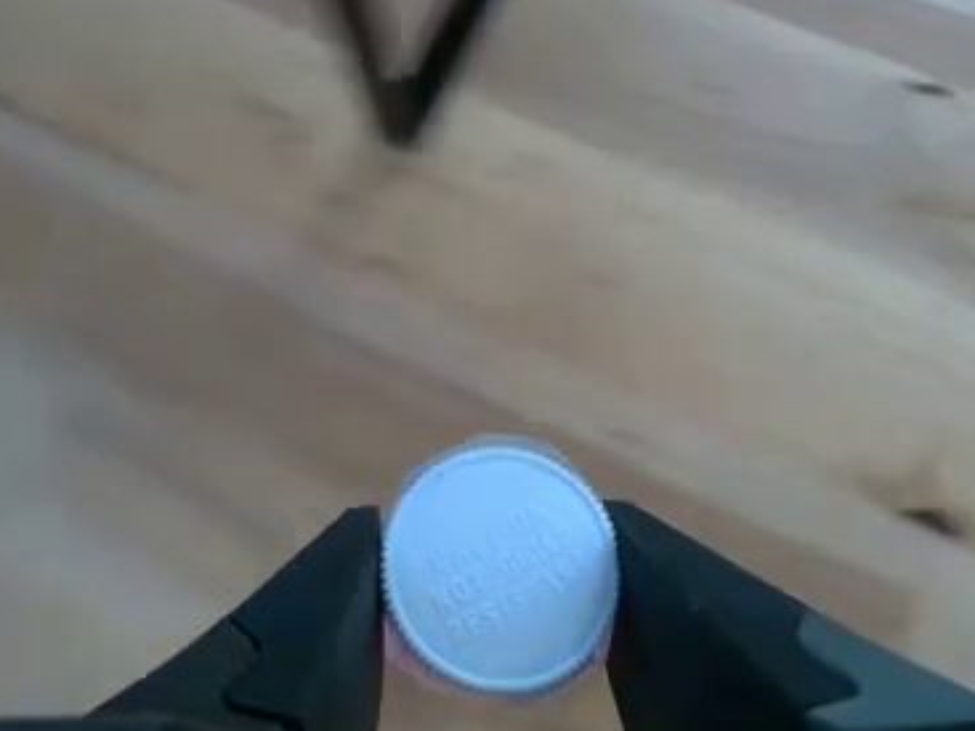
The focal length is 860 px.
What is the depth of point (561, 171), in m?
0.19
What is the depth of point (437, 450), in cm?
17.7
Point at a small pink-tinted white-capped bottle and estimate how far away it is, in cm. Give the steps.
Pixel: (500, 572)
Endpoints: (381, 567), (617, 567)
Apparent span = 617 − 381 = 236 px
True span ≈ 2.6 cm
Distance from the camera = focal length × true span / apparent span = 860 × 2.6 / 236 = 9.5 cm
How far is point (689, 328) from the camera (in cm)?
17.8
